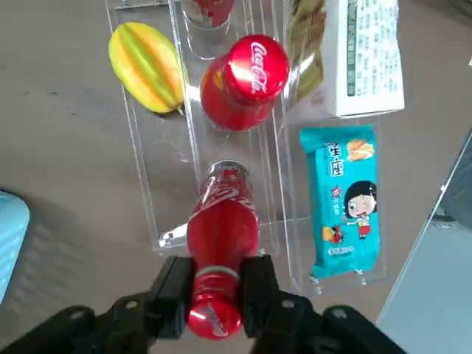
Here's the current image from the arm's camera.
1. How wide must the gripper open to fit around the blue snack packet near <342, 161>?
4.9 cm
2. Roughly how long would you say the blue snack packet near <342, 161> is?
11.6 cm
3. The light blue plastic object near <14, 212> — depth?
33.2 cm
